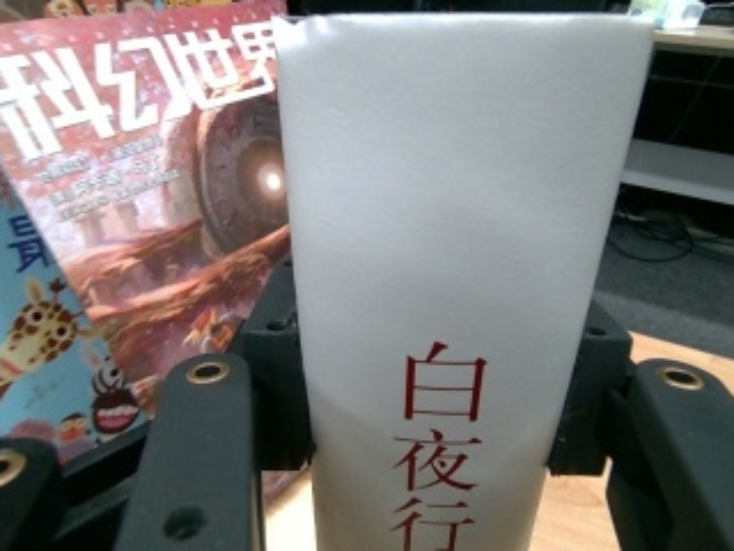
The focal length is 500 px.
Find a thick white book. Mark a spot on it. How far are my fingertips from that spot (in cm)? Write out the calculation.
Where the fingertips would meet: pixel (412, 304), depth ≈ 11.2 cm
Thick white book: pixel (462, 265), depth ≈ 6.0 cm
Forward = object depth − fingertip depth = 6.0 − 11.2 = -5.2 cm
Right of the fingertips ≈ 0.2 cm
Down from the fingertips ≈ -0.8 cm
Straight-line distance = √(forward² + right² + down²) = √((-5.2)² + 0.2² + (-0.8)²) = 5.3 cm
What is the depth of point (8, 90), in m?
0.201
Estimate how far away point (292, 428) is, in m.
0.082
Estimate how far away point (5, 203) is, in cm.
22.7
